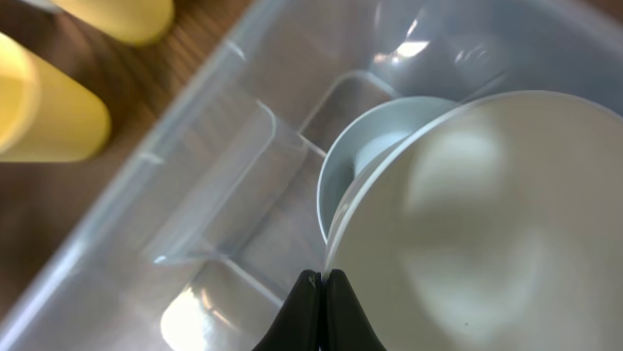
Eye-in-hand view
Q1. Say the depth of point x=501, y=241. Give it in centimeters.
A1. ~13.1 cm

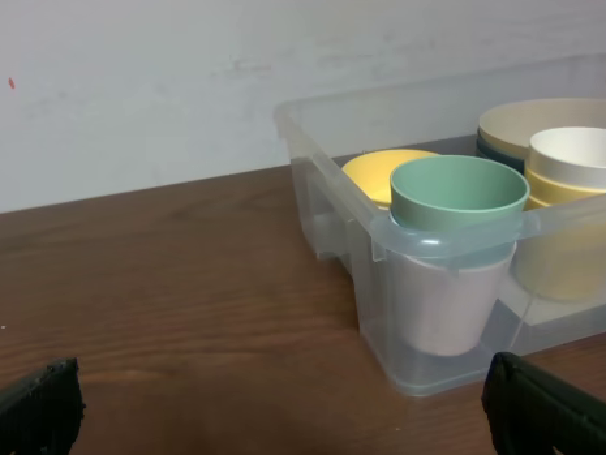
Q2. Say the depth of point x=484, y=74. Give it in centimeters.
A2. ~45.7 cm

